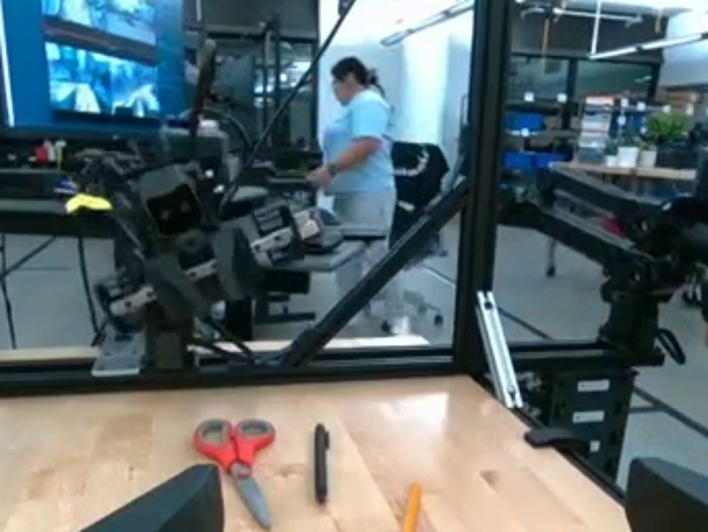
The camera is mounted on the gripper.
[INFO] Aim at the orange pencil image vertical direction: down
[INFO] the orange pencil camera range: 53.8 centimeters
